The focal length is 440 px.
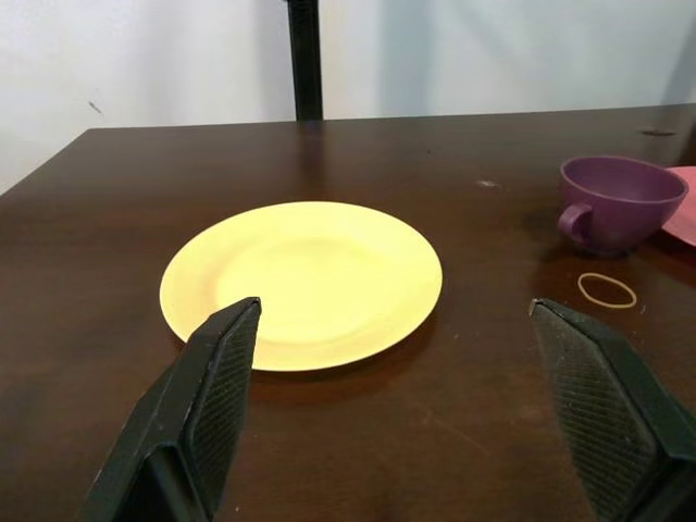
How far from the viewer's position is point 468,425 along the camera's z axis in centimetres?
22.8

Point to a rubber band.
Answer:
(606, 289)

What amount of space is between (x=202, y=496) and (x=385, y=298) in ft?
0.779

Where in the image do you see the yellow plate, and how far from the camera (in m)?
(301,281), 0.328 m

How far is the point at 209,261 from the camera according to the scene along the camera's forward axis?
33.4 centimetres

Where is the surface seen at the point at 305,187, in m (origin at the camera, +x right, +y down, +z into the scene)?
(-0.046, -0.071, 0.472)

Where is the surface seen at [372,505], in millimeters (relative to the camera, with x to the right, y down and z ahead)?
(11, 114, 200)

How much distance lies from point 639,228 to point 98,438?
1.262 feet

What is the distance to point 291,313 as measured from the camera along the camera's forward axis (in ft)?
0.990

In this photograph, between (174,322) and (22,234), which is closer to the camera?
(174,322)

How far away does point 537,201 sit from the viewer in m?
0.421

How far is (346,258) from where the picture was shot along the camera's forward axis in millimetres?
344

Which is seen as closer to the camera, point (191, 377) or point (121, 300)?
point (191, 377)

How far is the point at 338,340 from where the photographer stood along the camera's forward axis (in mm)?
278

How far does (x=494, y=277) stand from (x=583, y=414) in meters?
0.252

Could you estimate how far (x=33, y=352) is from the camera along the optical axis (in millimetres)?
276

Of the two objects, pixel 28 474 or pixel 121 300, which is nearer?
pixel 28 474

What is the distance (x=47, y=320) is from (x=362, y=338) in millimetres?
217

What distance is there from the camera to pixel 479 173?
1.601 feet
